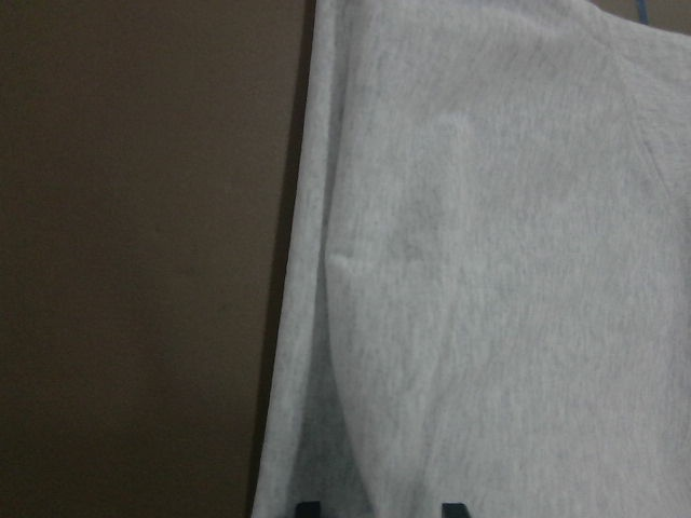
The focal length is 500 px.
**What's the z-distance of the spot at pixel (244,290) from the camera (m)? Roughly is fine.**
Looks like 0.16 m.

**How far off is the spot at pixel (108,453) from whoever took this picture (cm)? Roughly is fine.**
Somewhere near 14 cm.

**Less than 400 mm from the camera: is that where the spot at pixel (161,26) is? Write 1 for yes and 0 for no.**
1

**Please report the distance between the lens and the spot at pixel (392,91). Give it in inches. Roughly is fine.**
The depth is 8 in.

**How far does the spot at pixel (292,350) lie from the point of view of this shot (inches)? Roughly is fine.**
Somewhere near 6 in.

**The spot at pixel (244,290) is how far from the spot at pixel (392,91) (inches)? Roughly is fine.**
The distance is about 4 in.

